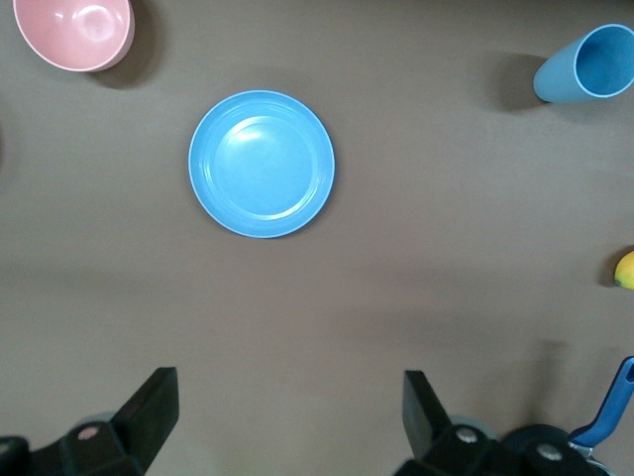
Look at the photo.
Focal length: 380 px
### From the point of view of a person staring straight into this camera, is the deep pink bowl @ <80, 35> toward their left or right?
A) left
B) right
B)

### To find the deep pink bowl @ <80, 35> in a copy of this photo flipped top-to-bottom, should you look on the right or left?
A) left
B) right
A)

